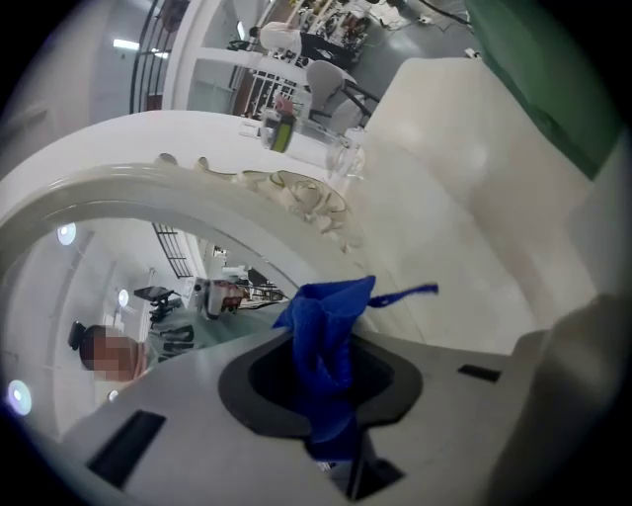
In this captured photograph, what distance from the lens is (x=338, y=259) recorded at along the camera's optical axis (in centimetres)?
14.1

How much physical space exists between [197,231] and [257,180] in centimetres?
11.1

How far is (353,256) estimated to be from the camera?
16.4cm

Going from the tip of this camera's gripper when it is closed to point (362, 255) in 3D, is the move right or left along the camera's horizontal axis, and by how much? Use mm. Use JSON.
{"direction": "right", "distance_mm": 49}

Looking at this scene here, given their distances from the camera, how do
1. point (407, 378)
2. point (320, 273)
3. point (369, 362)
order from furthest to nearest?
point (320, 273) > point (369, 362) > point (407, 378)

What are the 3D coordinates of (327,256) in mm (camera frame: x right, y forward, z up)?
(10, 132, -4)

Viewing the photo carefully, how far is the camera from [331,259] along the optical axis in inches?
5.27

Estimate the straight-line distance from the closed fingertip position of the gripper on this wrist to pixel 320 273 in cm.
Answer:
3.8

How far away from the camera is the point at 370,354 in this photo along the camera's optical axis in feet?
0.21

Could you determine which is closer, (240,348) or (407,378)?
(407,378)

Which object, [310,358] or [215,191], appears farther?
[215,191]

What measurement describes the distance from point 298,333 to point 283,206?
0.14m

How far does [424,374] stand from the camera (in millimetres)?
44

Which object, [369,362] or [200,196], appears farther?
[200,196]

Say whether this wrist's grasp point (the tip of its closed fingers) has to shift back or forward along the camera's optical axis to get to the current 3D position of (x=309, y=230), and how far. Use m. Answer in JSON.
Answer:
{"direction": "forward", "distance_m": 0.037}

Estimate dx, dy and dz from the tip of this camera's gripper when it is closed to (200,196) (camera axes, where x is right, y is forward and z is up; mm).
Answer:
(-123, 14, 109)

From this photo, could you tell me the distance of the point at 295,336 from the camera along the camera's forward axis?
0.08 m

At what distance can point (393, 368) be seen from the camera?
0.168ft

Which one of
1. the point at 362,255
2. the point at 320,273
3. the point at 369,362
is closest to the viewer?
the point at 369,362

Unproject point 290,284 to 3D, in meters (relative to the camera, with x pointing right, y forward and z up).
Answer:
(-0.022, 0.130, -0.029)

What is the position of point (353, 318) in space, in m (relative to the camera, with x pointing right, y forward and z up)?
(0.022, 0.083, -0.040)

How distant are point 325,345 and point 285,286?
7.0 cm

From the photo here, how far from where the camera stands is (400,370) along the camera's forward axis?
0.05 metres

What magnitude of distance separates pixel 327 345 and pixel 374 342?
2.7 centimetres

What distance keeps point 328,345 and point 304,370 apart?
1.9 centimetres

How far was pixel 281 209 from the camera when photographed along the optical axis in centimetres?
15.1
